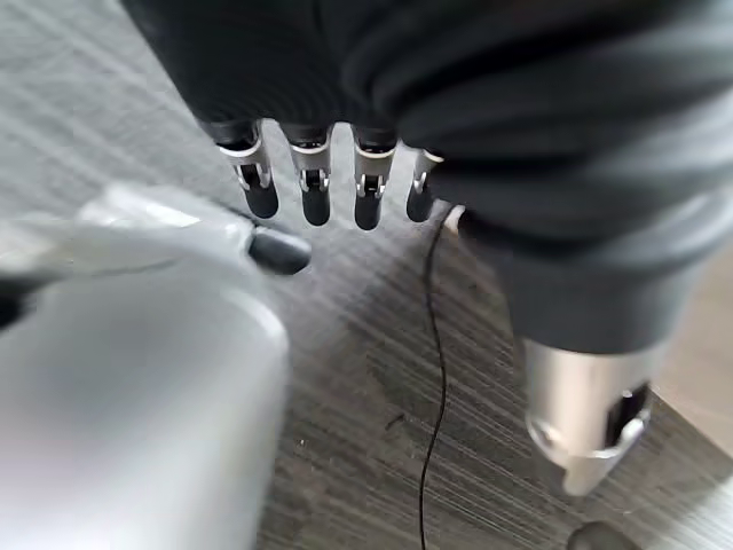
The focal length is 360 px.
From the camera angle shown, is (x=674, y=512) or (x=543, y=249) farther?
(x=674, y=512)

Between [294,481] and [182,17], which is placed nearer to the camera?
[182,17]

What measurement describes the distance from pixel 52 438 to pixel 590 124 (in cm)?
19.1

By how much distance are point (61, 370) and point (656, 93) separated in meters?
0.219

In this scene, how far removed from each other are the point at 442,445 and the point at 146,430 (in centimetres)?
64.1

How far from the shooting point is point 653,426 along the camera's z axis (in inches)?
31.31

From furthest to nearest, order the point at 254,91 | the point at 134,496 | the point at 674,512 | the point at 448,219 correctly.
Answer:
the point at 674,512
the point at 448,219
the point at 134,496
the point at 254,91

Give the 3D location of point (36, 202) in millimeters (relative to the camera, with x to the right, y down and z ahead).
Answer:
(-496, -136, 522)

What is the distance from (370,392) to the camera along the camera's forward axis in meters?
0.664

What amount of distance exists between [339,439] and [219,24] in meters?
0.684

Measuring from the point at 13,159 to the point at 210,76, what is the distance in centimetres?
66.3

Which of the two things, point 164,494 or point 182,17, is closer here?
point 182,17

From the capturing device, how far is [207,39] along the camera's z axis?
6.9cm

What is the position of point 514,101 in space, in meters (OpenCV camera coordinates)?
(0.019, -0.027, 0.050)

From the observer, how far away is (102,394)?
0.162 meters

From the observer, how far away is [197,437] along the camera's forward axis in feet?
0.610

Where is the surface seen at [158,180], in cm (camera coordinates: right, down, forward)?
(-32.8, -17.3, 54.4)

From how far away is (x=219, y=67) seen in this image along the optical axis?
7.4 centimetres

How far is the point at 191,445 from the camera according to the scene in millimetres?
179

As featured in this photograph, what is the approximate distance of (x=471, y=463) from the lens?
2.391ft

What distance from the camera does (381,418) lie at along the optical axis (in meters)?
0.678

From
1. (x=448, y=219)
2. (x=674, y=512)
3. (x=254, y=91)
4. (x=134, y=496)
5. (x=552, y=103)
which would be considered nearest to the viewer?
(x=552, y=103)

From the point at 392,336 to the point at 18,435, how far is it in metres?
0.547
